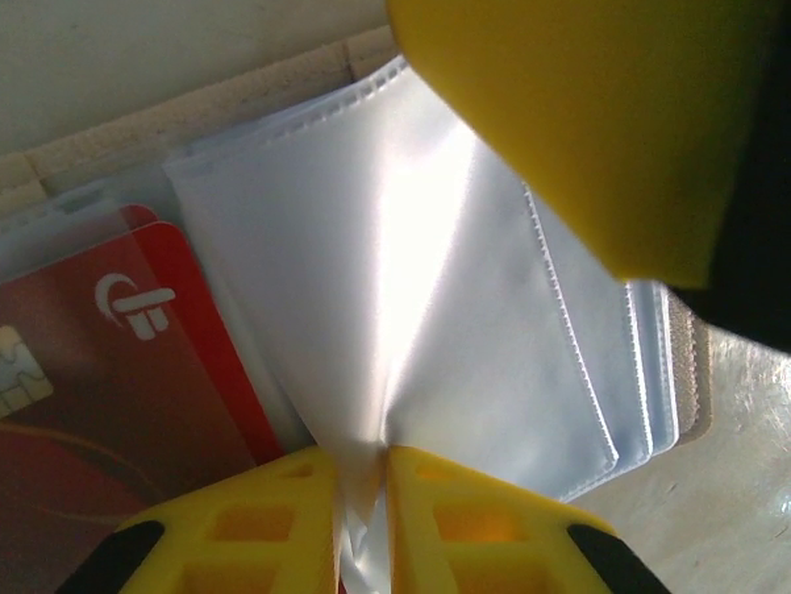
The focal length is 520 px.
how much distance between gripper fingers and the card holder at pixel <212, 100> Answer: roughly 6.7 cm
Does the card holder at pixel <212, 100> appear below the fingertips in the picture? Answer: no
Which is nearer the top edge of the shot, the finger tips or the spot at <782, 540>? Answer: the finger tips
